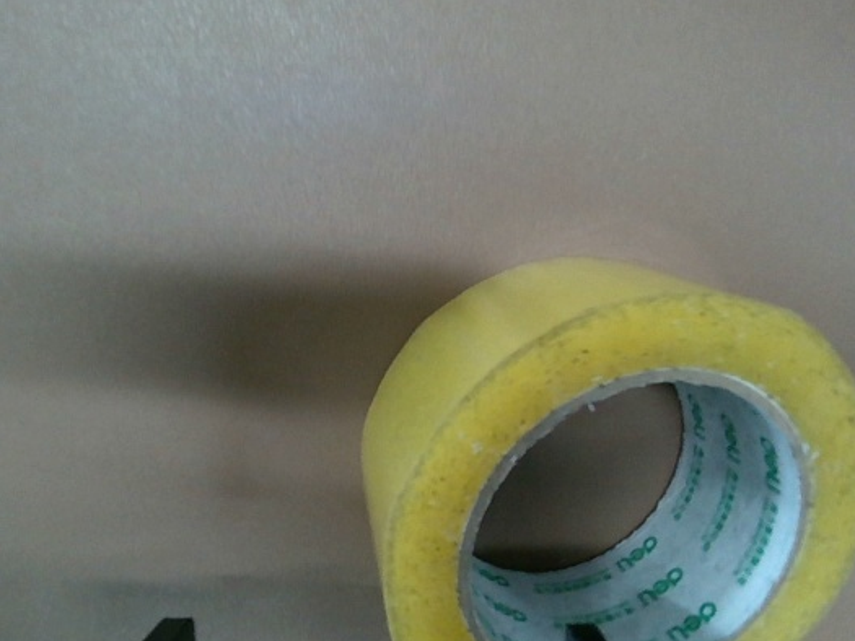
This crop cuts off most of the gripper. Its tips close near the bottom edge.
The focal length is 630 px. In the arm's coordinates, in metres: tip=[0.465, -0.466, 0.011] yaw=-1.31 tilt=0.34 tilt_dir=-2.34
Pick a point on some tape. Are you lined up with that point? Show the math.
Tape: at (738, 562)
Where the gripper would land: (375, 604)
Error right in the image ≈ 0.085 m
Error up in the image ≈ 0.024 m
Image right, in the arm's axes = (cos(yaw), sin(yaw)) = (cos(-1.31), sin(-1.31)) = (0.258, -0.966)
Image up, in the arm's axes = (-sin(yaw), cos(yaw)) = (0.966, 0.258)
Move = error right * image right + error up * image up = 0.085 * (0.258, -0.966) + 0.024 * (0.966, 0.258) = (0.045, -0.076) m
Target = tip + move = (0.465, -0.466) + (0.045, -0.076) = (0.510, -0.542) m
Length of the move = sqrt(0.045^2 + (-0.076)^2) = 0.088 m
Lined up (within 0.02 m)? 0.088 >= 0.02, so no
